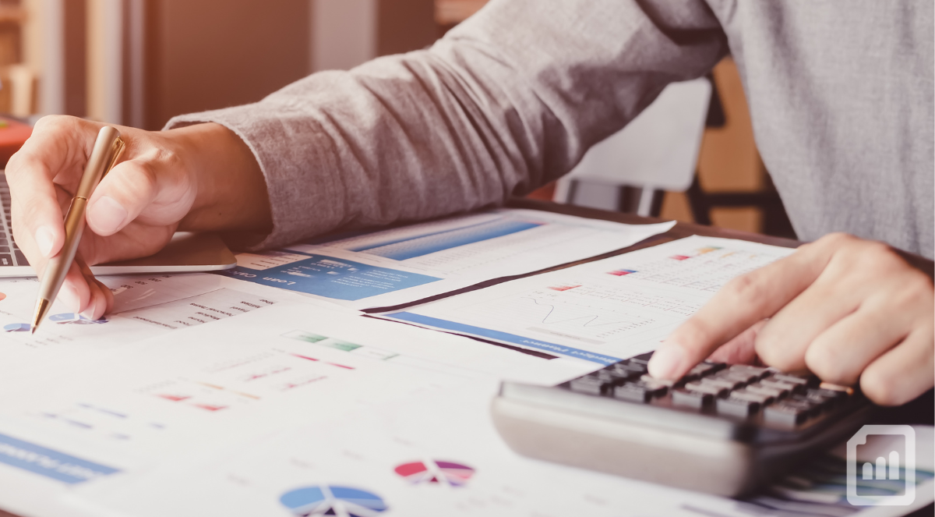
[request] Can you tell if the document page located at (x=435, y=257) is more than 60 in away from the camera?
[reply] no
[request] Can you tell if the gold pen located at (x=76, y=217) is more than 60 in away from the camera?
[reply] no
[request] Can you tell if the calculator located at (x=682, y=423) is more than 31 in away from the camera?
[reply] no
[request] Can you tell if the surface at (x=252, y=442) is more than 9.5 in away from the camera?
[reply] yes
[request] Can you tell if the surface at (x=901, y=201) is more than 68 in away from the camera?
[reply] no
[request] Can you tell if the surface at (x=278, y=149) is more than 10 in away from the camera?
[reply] yes
